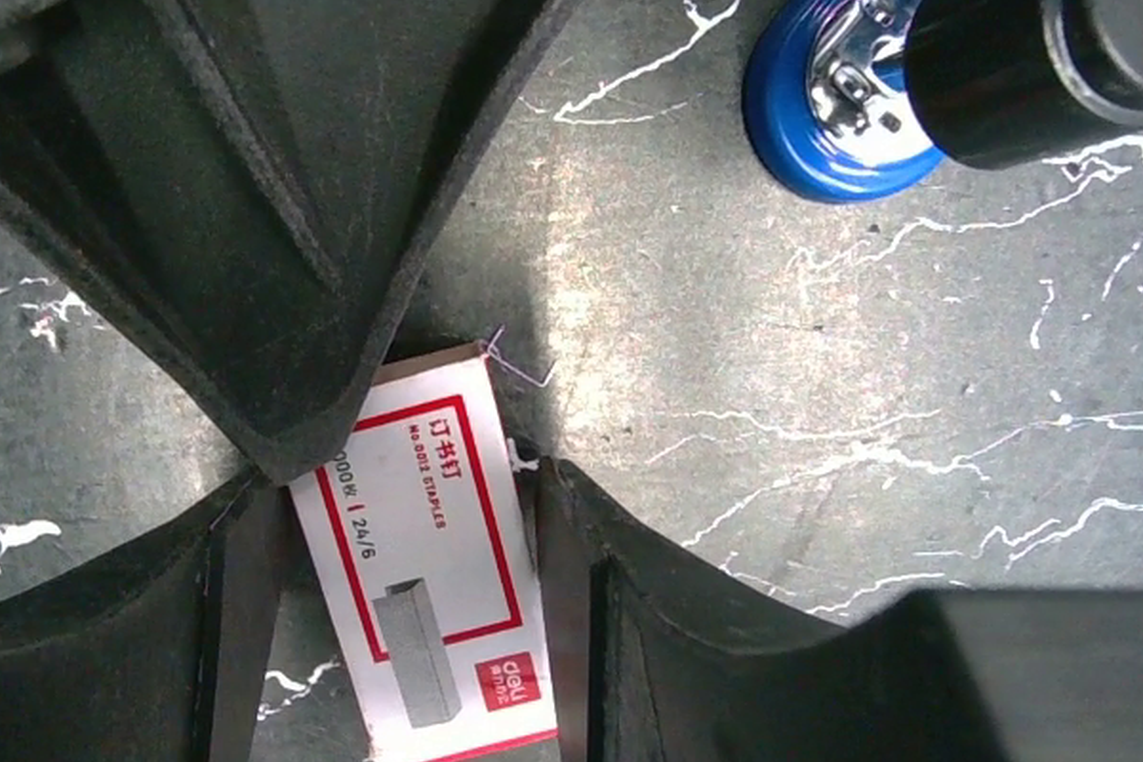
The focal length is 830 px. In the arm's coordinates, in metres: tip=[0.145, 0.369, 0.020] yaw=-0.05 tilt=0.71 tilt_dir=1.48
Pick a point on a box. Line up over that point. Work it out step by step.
Box: pixel (408, 503)
Going straight down, the gripper lands at: (409, 475)
Error right in the picture ≈ -0.001 m
Error up in the picture ≈ -0.003 m
Picture right, in the arm's axes = (cos(yaw), sin(yaw)) = (cos(-0.05), sin(-0.05)) = (0.999, -0.050)
Picture up, in the arm's axes = (-sin(yaw), cos(yaw)) = (0.050, 0.999)
Move = error right × picture right + error up × picture up = -0.001 × (0.999, -0.050) + (-0.003) × (0.050, 0.999) = (-0.001, -0.003) m
Target = tip + move = (0.145, 0.369) + (-0.001, -0.003) = (0.144, 0.366) m
Length of the move = √((-0.001)² + (-0.003)²) = 0.003 m
Lined up to begin with (within 0.02 m)? 0.003 < 0.02, so yes
